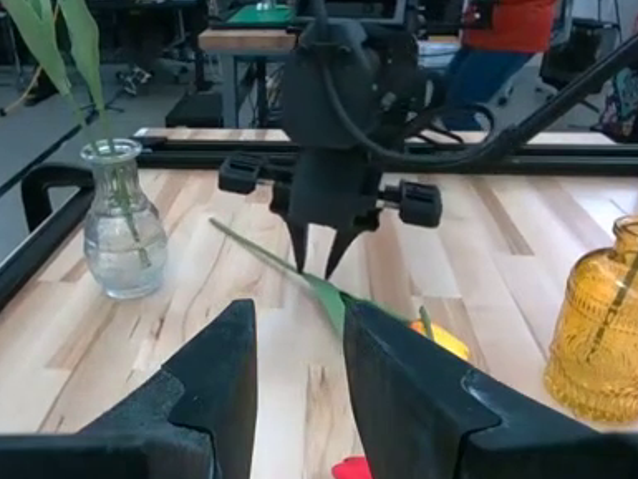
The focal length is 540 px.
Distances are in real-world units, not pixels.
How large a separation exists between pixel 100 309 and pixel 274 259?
173mm

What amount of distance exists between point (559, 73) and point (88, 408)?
13.166 ft

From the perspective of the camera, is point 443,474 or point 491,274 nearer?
point 443,474

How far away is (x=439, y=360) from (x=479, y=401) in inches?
0.51

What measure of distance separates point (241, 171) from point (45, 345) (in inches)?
8.35

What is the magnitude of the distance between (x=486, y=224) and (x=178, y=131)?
518mm

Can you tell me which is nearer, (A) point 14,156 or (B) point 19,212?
(B) point 19,212

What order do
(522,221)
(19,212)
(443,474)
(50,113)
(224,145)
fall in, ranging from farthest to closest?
(50,113)
(19,212)
(224,145)
(522,221)
(443,474)

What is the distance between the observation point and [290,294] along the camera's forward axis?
0.486 m

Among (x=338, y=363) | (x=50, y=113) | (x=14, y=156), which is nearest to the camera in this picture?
(x=338, y=363)

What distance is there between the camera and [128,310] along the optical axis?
454 mm

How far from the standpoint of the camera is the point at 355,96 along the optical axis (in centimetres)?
33.3

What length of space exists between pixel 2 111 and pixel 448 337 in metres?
4.402

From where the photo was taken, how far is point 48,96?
13.928 feet

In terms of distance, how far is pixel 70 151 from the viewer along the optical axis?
314.2 cm

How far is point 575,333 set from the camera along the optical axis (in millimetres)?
363

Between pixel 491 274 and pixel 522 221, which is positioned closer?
pixel 491 274

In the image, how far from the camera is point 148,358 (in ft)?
1.318

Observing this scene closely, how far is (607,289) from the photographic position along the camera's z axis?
34.1 cm

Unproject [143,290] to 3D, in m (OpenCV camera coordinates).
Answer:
(-0.159, 0.046, 0.468)

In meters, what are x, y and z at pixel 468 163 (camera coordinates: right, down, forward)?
(0.199, -0.104, 0.759)

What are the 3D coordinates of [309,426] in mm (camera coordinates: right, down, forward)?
(-8, 122, 353)

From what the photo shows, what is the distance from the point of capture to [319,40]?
0.324 m
